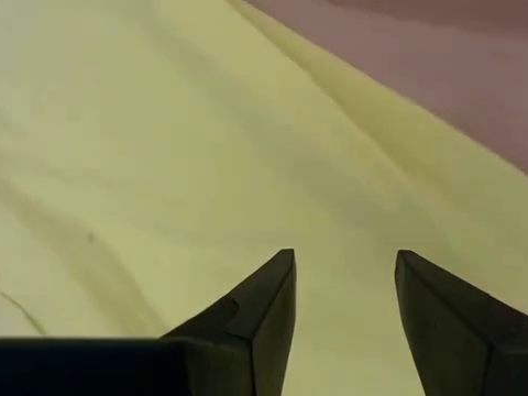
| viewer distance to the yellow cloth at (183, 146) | 17.1 cm |
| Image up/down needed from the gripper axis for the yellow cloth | up |
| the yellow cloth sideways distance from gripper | left: 7.3 cm |
